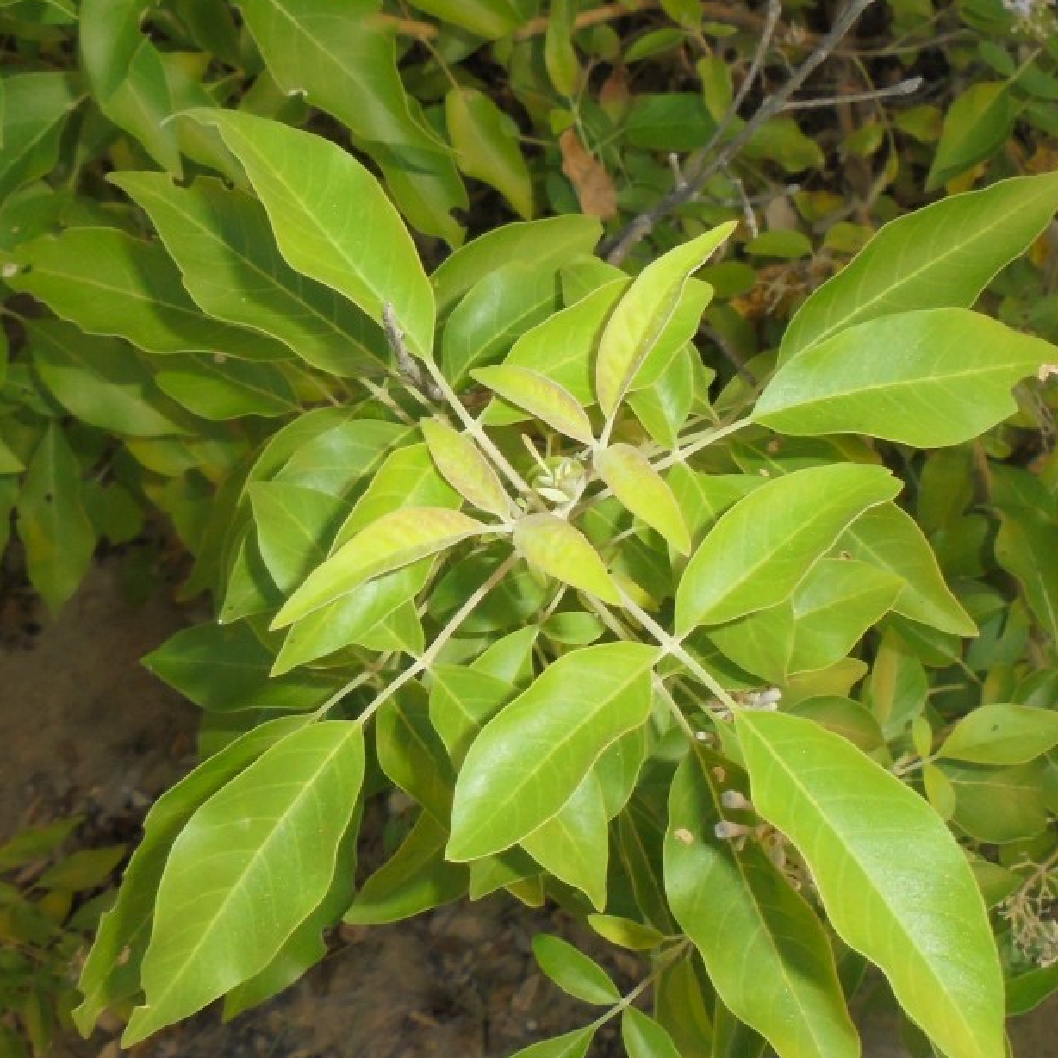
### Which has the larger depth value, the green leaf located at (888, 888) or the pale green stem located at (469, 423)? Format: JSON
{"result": "pale green stem"}

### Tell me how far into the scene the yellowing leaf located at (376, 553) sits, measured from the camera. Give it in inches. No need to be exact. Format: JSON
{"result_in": 13}

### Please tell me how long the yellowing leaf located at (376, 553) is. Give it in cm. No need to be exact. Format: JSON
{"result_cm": 5}

